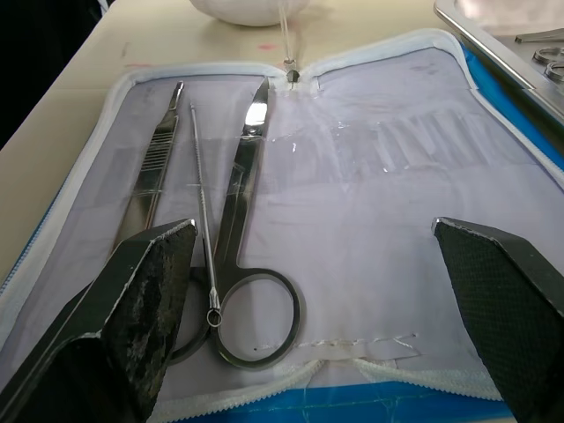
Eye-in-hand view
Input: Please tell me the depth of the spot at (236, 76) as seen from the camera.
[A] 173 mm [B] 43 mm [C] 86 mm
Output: [A] 173 mm
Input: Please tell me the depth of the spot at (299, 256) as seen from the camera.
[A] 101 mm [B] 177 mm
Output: [A] 101 mm
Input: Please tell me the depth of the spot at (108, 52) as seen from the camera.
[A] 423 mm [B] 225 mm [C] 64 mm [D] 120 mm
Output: [B] 225 mm
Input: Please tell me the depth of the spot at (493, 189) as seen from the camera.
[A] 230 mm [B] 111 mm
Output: [B] 111 mm
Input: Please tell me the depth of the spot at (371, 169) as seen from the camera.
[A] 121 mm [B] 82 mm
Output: [A] 121 mm
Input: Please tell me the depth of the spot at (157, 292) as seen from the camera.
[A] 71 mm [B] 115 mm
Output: [A] 71 mm
